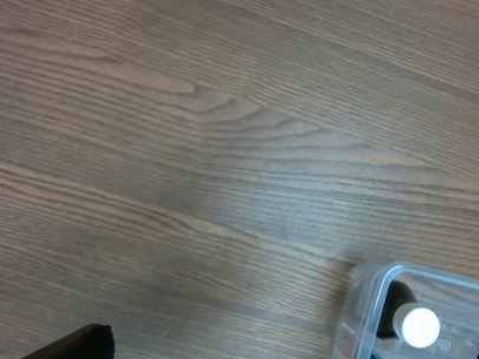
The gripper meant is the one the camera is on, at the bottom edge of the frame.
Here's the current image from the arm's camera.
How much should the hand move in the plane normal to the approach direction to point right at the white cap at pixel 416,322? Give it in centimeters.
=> It's 9.0 cm right and 12.4 cm down in the gripper's frame.
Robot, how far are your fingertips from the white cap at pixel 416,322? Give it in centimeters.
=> That's about 21.2 cm.
